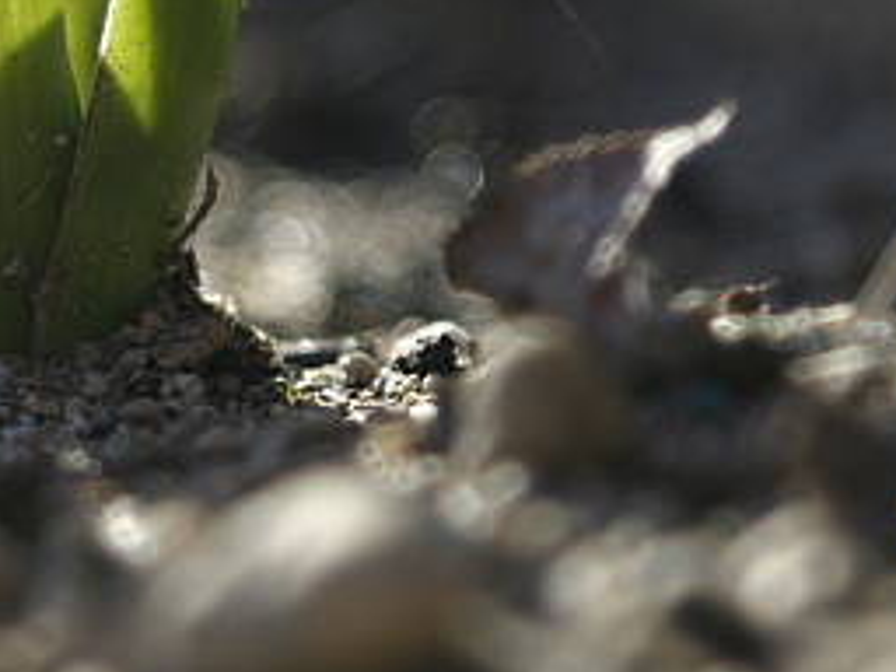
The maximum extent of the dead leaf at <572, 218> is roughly 29 millimetres.
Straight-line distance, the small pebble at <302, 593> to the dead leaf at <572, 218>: 80 millimetres.
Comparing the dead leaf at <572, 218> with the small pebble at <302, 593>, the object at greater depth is the dead leaf.
